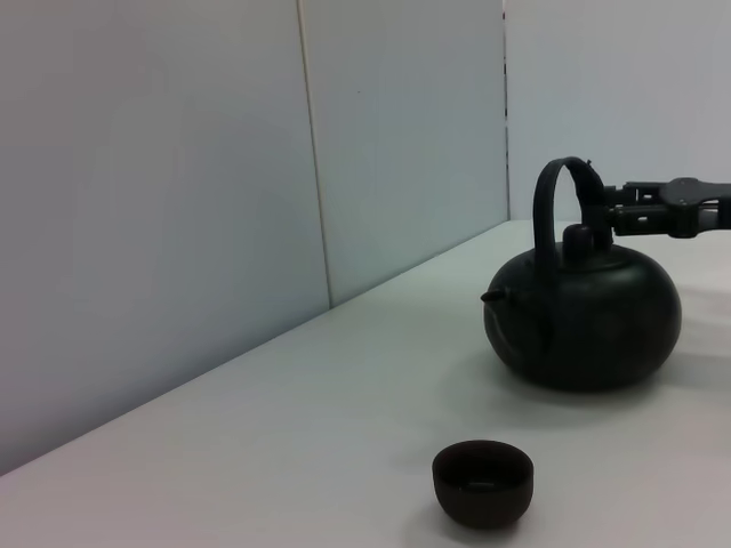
### What's the depth of point column 25, row 497 in this frame (millimeters)?
roughly 428 mm

### What's the depth of the handle seen at column 551, row 194 in this frame (millimeters)?
roughly 466 mm

### What's the depth of point column 142, row 179 in this frame (millimeters)?
roughly 524 mm

### What's the depth of point column 539, row 216 in this frame (millimeters)?
roughly 466 mm

